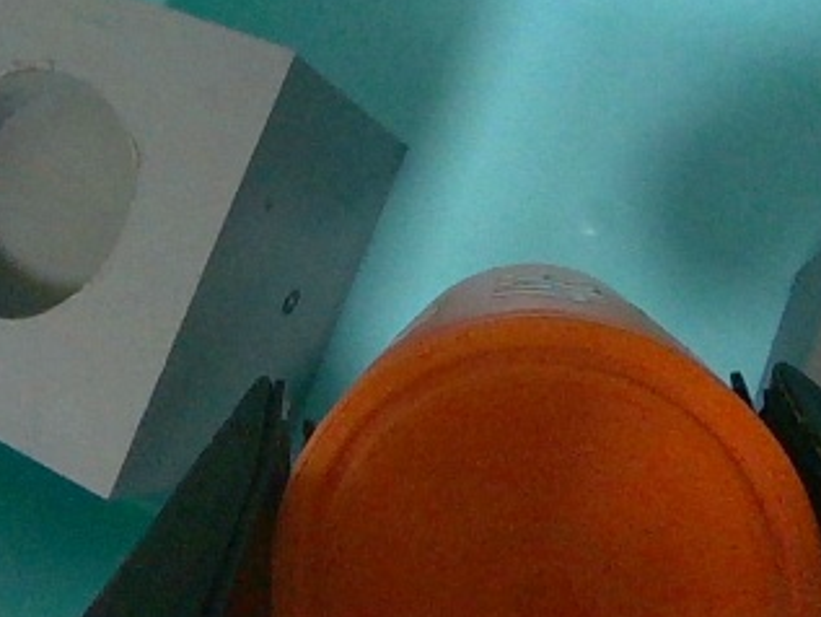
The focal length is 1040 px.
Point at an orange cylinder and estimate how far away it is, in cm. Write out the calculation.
Location: (552, 558)
Edge pixels: (281, 519), (814, 519)
Span in pixels = 814 − 281 = 533 px
Actual span ≈ 4.2 cm
Distance from the camera = focal length × actual span / span in pixels = 1040 × 4.2 / 533 = 8.2 cm
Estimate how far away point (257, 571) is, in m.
0.081
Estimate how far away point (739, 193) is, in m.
0.249
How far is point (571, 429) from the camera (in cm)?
8.2
